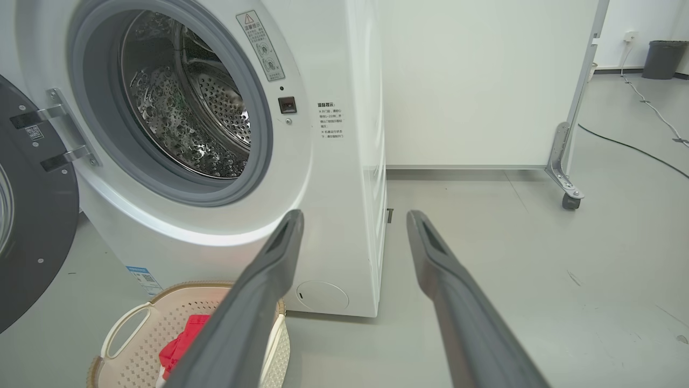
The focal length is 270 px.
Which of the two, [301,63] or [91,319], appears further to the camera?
[91,319]

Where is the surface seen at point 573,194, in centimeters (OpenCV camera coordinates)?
(71.1, -5.0, 80.1)

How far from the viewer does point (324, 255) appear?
1.549 ft

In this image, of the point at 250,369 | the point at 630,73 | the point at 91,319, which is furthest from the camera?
the point at 630,73

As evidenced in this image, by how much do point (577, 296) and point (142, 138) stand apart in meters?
0.969

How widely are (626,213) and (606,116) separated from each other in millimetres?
1105

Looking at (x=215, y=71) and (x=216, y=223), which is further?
(x=215, y=71)

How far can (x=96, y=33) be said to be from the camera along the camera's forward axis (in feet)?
1.147

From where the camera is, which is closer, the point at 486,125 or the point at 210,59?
the point at 210,59

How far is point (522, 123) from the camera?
2.798 ft

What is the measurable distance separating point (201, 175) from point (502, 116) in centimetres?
89.3

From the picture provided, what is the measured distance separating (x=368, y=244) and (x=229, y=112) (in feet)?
2.043

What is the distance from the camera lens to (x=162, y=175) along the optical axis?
1.578 ft

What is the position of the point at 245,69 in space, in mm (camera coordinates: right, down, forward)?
(-124, -177, 331)

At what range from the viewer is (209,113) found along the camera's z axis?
2.595 feet

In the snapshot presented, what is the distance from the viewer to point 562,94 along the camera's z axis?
781mm

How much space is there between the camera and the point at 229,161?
0.760 meters

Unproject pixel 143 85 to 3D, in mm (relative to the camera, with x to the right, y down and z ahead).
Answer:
(-422, -262, 547)

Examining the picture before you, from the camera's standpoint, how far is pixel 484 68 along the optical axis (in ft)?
2.568

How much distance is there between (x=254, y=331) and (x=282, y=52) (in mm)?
332

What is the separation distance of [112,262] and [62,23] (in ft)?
2.536

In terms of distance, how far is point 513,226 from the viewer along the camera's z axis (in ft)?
2.624

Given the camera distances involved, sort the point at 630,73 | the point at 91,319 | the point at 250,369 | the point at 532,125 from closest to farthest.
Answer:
the point at 250,369 → the point at 91,319 → the point at 532,125 → the point at 630,73
